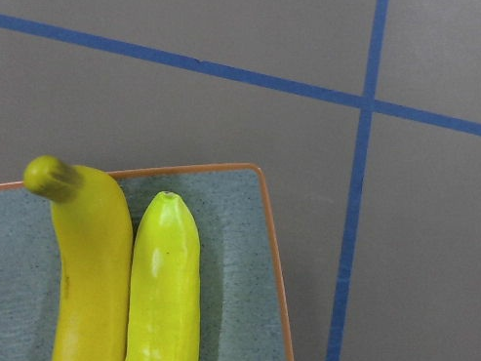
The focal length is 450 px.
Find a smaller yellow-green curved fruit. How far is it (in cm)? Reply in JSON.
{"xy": [164, 305], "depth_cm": 23.9}
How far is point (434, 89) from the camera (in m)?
0.369
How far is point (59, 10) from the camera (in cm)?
33.3
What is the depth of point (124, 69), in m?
0.333
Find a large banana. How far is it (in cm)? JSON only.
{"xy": [93, 226], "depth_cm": 22.2}
